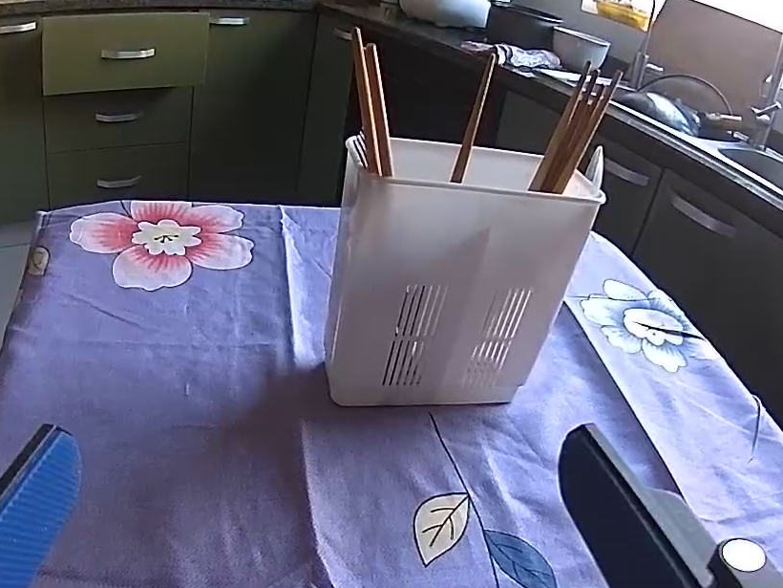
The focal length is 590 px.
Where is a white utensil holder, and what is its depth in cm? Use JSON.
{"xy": [453, 279], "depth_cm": 31.5}
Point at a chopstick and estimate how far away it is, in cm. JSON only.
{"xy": [463, 159], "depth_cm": 33.6}
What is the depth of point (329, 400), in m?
0.369
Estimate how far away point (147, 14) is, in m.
1.463
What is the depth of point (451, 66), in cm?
126.4
